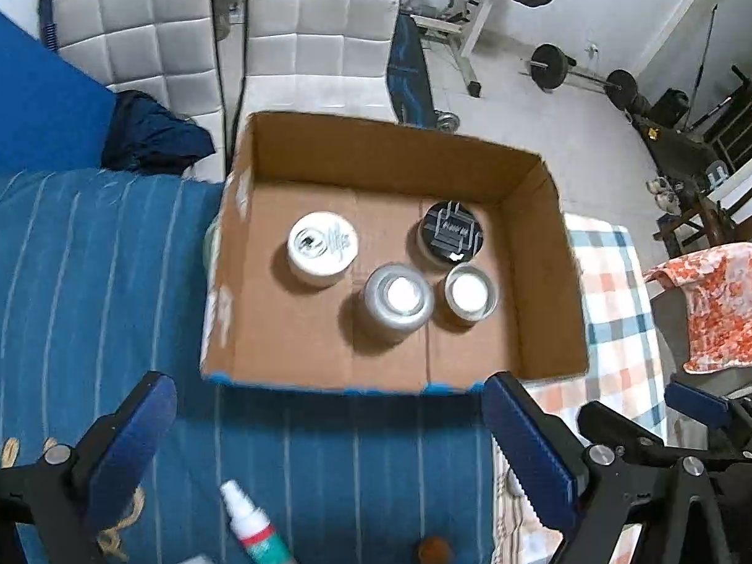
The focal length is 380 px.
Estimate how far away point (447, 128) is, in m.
1.432
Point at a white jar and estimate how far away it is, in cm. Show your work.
Position in the image: (323, 246)
Endpoints: (297, 275), (345, 219)
Apparent size = sqrt((345 - 297)^2 + (275 - 219)^2) = 74 px
Physical size ≈ 7.5 cm
Depth = focal length * physical size / apparent size = 380 * 7.5 / 74 = 38.5 cm
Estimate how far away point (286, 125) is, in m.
0.362
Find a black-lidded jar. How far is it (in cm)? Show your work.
Position in the image: (452, 229)
Endpoints: (424, 214), (474, 255)
Apparent size = sqrt((474 - 424)^2 + (255 - 214)^2) = 65 px
Physical size ≈ 7.3 cm
Depth = focal length * physical size / apparent size = 380 * 7.3 / 65 = 42.7 cm
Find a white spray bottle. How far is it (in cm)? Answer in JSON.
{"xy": [266, 543], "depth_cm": 26.8}
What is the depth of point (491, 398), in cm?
10.5
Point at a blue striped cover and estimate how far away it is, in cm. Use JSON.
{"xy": [47, 277], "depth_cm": 34.2}
